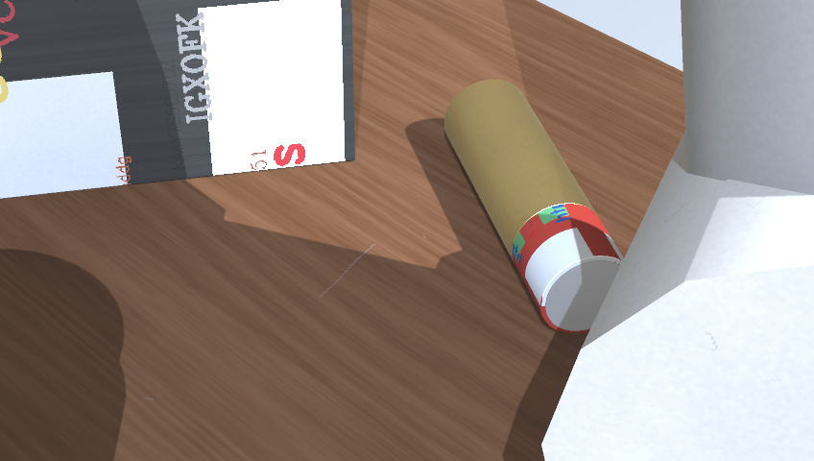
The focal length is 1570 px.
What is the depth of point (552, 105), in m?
0.405
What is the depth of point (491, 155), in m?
0.357
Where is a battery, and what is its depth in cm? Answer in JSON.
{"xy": [534, 204], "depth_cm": 34.0}
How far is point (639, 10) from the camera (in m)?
0.444
